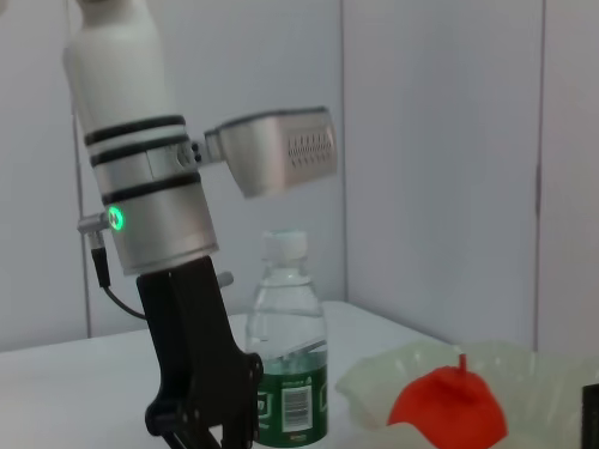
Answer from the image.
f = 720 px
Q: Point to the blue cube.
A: I don't see any blue cube in this image.
Q: How far away from the viewer does pixel 2,293 sit? Tell me briefly.
A: 89.0 cm, roughly.
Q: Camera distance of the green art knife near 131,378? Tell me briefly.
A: I can't spot any green art knife.
Q: depth from camera for pixel 389,231
Tell me briefly.
A: Its depth is about 96.3 cm.
Q: Find a pale panelled wall and give the pixel.
A: 437,111
